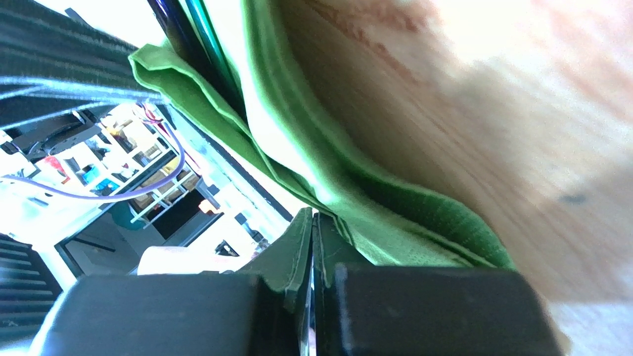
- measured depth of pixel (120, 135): 392.4 cm
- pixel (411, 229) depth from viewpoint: 7.7 cm
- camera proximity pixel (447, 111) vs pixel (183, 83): pixel (447, 111)
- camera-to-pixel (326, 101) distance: 7.3 cm
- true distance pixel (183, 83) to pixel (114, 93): 2.4 cm
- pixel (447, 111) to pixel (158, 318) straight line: 4.6 cm
